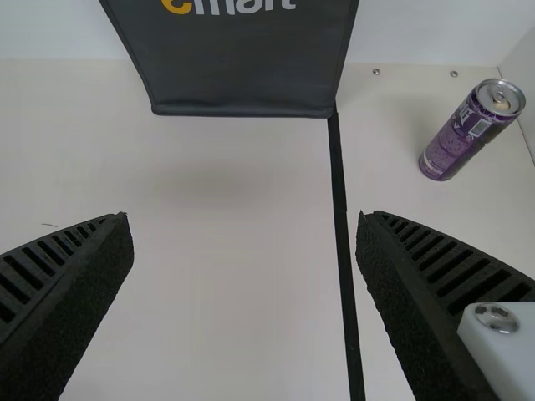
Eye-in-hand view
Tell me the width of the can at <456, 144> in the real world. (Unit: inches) 2in
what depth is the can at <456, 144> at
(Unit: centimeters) 42cm
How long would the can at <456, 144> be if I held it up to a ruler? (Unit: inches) 6in
